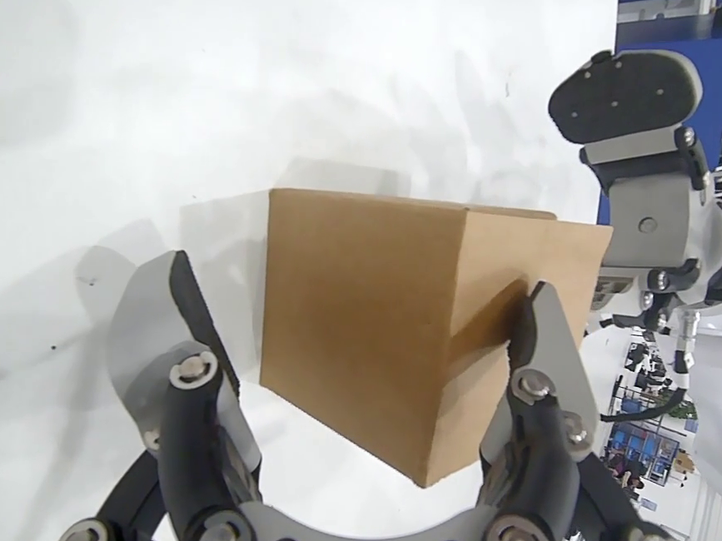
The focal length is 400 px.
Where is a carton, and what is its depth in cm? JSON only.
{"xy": [354, 331], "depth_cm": 12.9}
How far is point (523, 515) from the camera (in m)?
0.064
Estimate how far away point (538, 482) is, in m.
0.069
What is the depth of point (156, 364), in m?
0.081
